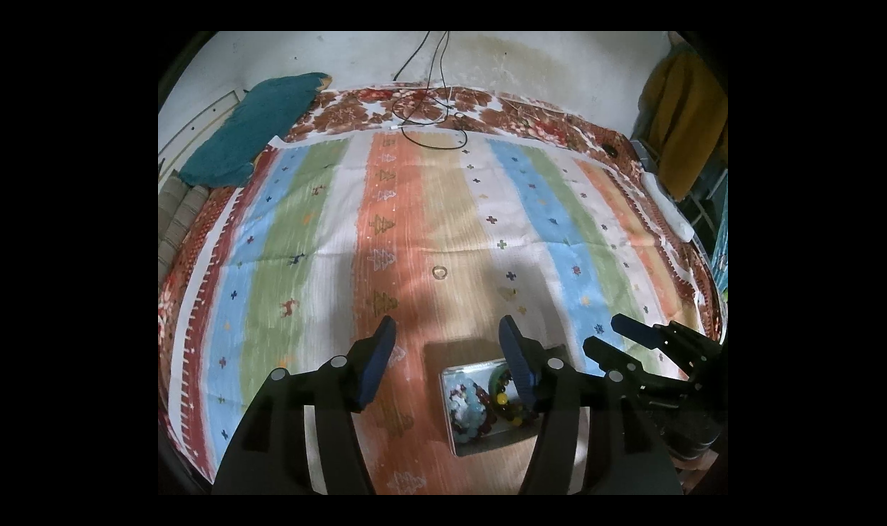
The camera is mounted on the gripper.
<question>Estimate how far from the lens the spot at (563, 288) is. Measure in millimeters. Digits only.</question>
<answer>319</answer>
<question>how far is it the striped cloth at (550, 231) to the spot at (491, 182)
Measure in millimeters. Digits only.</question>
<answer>159</answer>
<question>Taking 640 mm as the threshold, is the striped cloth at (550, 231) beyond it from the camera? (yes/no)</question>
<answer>no</answer>
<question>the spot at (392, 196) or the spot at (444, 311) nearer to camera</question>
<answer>spot at (444, 311)</answer>
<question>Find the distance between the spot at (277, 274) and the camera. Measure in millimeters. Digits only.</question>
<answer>259</answer>
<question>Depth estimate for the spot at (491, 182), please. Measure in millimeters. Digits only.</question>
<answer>436</answer>
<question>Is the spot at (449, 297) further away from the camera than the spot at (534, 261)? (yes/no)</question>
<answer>no</answer>
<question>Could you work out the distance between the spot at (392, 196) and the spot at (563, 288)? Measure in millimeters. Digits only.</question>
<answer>334</answer>
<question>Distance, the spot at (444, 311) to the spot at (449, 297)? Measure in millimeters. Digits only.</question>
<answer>21</answer>
